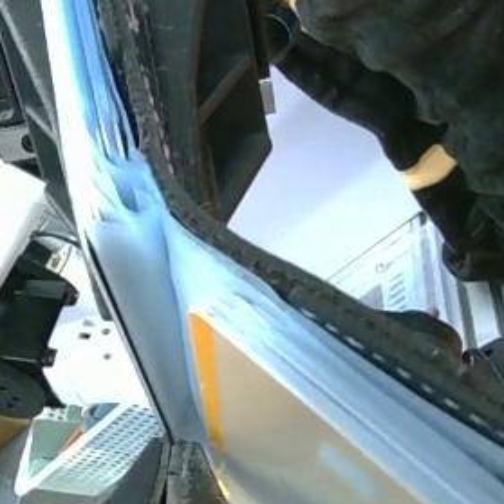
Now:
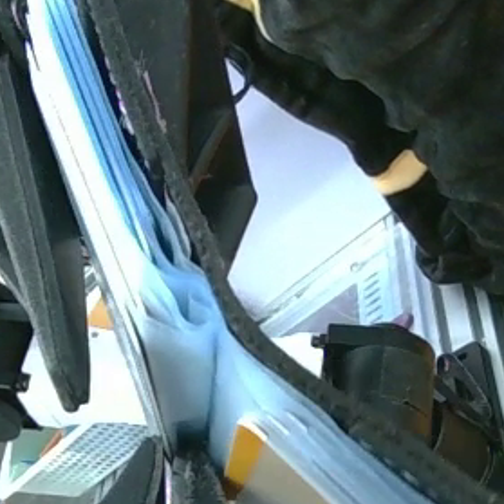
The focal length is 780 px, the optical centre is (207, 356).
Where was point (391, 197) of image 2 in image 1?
[419, 193]
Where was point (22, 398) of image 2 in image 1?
[47, 373]
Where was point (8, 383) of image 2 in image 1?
[33, 357]
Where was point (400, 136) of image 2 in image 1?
[430, 129]
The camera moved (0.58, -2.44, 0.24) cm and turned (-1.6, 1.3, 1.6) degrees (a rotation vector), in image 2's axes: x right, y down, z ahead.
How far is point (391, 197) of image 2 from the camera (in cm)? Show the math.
Same point in image 1: (419, 193)
Lens distortion: small
Corrected for the turn = (419, 193) rotated by (1.6, -1.3, -1.6) degrees = (396, 166)
Disparity in y = 166 - 197 = -31 px
Pixels from centre = 166 - 356 = -190 px
Depth = (focal length · move down - pixels from centre · move ahead) / disparity = (780 · (-2.44) - (-190) · 0.24) / (-31) = (-1903.2 - (-45.6)) / (-31) = -1857.6 / (-31) = 59.9 cm
